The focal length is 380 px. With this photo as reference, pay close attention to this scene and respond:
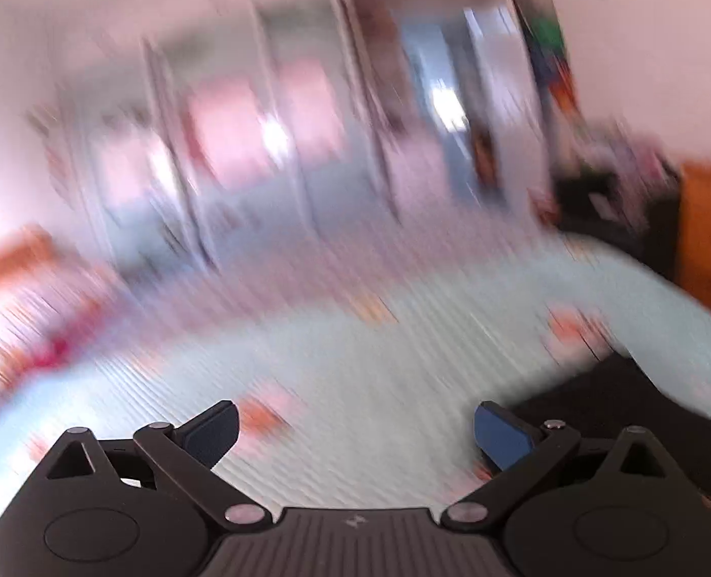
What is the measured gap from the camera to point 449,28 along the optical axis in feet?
7.43

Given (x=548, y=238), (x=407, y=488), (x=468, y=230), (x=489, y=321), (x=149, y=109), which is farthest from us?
(x=149, y=109)

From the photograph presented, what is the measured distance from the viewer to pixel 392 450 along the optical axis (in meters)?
0.45

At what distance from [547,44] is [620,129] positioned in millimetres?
823

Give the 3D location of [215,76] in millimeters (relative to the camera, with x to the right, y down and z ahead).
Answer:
(-872, -1348, 1975)

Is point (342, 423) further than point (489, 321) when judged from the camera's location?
No

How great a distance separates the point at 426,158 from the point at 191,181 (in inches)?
59.33

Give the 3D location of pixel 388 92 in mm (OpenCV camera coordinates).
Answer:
(218, -1320, 2268)

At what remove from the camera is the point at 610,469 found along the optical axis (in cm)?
6.2

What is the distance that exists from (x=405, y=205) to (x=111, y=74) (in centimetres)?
225.3

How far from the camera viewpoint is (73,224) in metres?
1.89

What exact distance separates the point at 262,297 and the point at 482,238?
2.296ft

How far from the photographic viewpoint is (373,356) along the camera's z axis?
2.185 ft

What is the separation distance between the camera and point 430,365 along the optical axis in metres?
0.60

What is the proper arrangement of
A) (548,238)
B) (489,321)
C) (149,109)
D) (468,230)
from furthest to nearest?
(149,109) > (468,230) > (548,238) > (489,321)

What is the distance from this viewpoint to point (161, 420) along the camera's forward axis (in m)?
0.61

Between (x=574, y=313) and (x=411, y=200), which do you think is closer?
(x=574, y=313)

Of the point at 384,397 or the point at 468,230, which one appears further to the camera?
the point at 468,230

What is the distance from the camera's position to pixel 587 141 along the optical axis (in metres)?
1.68

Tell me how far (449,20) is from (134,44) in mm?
2246

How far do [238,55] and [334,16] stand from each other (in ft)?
2.13

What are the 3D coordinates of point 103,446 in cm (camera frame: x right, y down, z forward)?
(-6.8, 4.1, 7.7)

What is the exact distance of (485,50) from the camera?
233.7 cm
